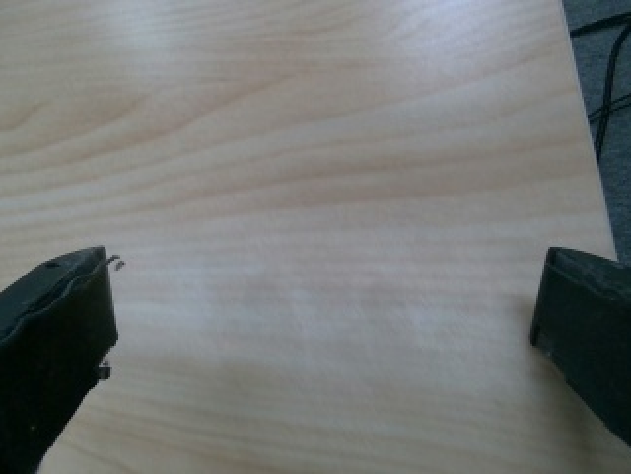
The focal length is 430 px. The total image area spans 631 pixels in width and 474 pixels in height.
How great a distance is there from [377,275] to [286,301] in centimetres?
2.5

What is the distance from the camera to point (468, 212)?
0.119 m

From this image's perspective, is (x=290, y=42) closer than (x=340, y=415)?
No

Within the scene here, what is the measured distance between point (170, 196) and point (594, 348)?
120 millimetres

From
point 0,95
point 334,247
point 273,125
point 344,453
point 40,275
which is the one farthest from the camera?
point 0,95

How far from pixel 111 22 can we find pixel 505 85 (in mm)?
172

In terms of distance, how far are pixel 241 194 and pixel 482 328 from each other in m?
0.079

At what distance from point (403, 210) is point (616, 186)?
0.890m

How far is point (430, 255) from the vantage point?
0.380 ft

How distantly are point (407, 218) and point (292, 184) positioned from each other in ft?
0.120

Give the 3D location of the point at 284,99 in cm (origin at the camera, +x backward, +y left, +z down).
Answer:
(-15.0, 1.1, -4.8)

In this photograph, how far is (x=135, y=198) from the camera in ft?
0.471

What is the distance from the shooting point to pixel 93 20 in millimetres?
196

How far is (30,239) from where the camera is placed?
5.68 inches

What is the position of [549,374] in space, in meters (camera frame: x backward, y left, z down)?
(-0.099, -0.052, 0.031)

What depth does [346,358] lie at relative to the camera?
0.108m

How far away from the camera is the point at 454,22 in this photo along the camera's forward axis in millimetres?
150

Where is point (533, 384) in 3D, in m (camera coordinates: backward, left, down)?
(-0.099, -0.048, 0.033)

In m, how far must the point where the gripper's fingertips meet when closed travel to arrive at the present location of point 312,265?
0.008

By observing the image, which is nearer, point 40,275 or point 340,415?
point 40,275

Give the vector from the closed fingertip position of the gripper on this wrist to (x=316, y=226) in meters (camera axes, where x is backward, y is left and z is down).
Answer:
(-0.013, 0.001, -0.010)

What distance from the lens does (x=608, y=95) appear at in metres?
0.917

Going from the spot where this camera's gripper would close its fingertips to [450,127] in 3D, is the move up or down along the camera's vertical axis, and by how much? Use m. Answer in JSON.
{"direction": "up", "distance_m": 0.039}

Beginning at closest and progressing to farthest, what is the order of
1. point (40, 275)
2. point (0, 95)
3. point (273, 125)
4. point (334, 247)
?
point (40, 275) → point (334, 247) → point (273, 125) → point (0, 95)

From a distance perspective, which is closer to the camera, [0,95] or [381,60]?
[381,60]

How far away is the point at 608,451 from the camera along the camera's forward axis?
91 millimetres

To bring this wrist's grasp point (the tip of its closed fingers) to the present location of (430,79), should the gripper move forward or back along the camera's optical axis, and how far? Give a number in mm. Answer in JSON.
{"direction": "forward", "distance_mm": 29}
